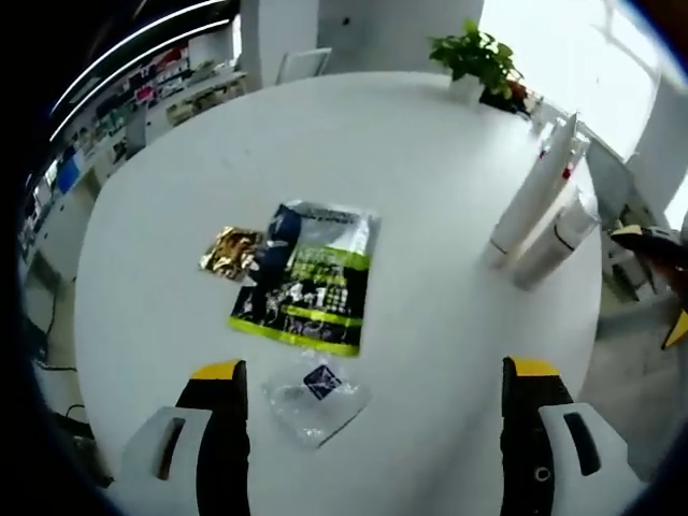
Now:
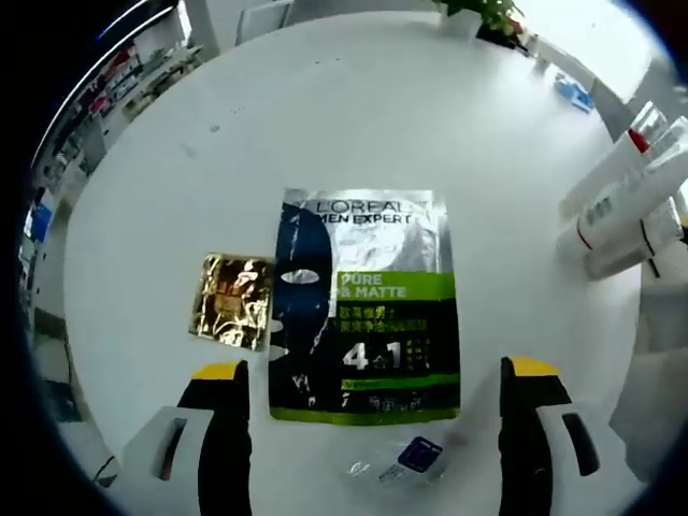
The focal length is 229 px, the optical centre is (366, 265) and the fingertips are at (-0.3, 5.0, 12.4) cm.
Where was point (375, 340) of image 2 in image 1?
[310, 284]
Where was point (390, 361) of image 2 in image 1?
[315, 299]
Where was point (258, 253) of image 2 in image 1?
[257, 228]
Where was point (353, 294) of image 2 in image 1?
[304, 256]
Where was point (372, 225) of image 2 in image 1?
[329, 223]
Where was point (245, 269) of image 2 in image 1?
[246, 236]
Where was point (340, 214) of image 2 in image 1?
[312, 215]
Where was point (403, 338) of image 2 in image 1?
[328, 286]
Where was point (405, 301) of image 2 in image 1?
[335, 265]
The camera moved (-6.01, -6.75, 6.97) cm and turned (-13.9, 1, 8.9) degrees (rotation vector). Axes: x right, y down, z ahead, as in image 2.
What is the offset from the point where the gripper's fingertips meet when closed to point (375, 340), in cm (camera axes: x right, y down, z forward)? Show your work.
In image 1: (310, 284)
Lens distortion: small
Corrected for the turn = (310, 284) rotated by (13.9, -1, -8.9) degrees = (305, 237)
Disparity in y = 237 - 340 = -103 px
Pixels from centre = 237 - 265 = -28 px
Depth = (focal length * move down - pixels from centre * move ahead) / disparity = (229 * (-6.75) - (-28) * 6.97) / (-103) = (-1545.75 - (-195.16)) / (-103) = -1350.59 / (-103) = 13.1 cm
Right of the camera ~ 0.6 cm
Down from the camera ~ 4.5 cm
From the fingertips = (right, down, depth) - fingertips = (0.6, 4.5, 13.1) - (-0.3, 5.0, 12.4) = (0.9, -0.5, 0.7) cm
Would the fingertips close on that exact spot? maybe
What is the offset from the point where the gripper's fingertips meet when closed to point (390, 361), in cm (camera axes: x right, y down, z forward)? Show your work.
In image 1: (315, 299)
Lens distortion: small
Corrected for the turn = (315, 299) rotated by (13.9, -1, -8.9) degrees = (313, 251)
Disparity in y = 251 - 361 = -110 px
Pixels from centre = 251 - 265 = -14 px
Depth = (focal length * move down - pixels from centre * move ahead) / disparity = (229 * (-6.75) - (-14) * 6.97) / (-110) = (-1545.75 - (-97.58)) / (-110) = -1448.17 / (-110) = 13.2 cm
Right of the camera ~ 1.5 cm
Down from the camera ~ 6.0 cm
From the fingertips = (right, down, depth) - fingertips = (1.5, 6.0, 13.2) - (-0.3, 5.0, 12.4) = (1.8, 1.0, 0.8) cm
Would the fingertips close on that exact spot? maybe
